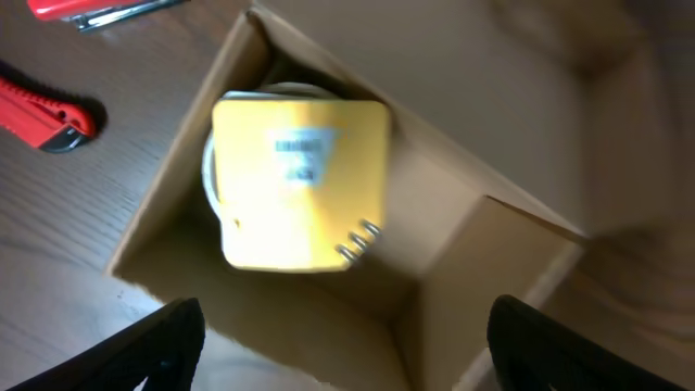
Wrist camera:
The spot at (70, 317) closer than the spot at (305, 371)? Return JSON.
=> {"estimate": false}
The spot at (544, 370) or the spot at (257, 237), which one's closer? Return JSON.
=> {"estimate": "spot at (544, 370)"}
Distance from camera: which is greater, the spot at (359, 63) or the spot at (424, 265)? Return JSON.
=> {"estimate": "spot at (424, 265)"}
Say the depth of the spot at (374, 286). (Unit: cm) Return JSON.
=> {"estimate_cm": 28.1}
